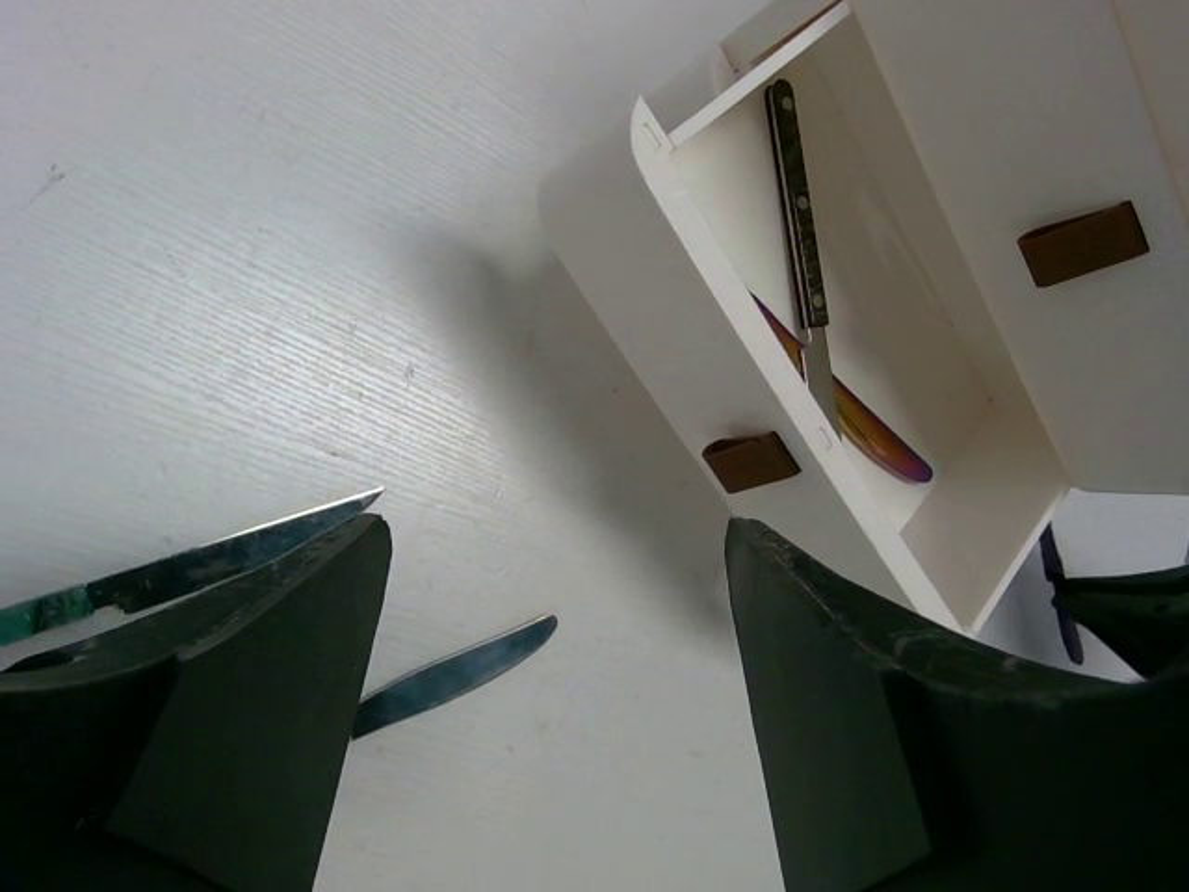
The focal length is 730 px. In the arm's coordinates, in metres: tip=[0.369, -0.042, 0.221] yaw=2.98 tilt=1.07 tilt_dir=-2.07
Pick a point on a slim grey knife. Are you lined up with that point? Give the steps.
Slim grey knife: at (431, 686)
Where the gripper would land if lowered straight down: (333, 525)
Offset right in the picture ≈ 0.049 m
Offset up in the picture ≈ -0.075 m
Picture right, in the arm's axes = (cos(yaw), sin(yaw)) = (cos(2.98), sin(2.98)) = (-0.987, 0.161)
Picture up, in the arm's axes = (-sin(yaw), cos(yaw)) = (-0.161, -0.987)
Move = offset right × picture right + offset up × picture up = 0.049 × (-0.987, 0.161) + (-0.075) × (-0.161, -0.987) = (-0.036, 0.082) m
New position = tip + move = (0.369, -0.042) + (-0.036, 0.082) = (0.333, 0.040) m
Length of the move = √((-0.036)² + 0.082²) = 0.090 m
Lined up (within 0.02 m)? 0.090 ≥ 0.02, so no
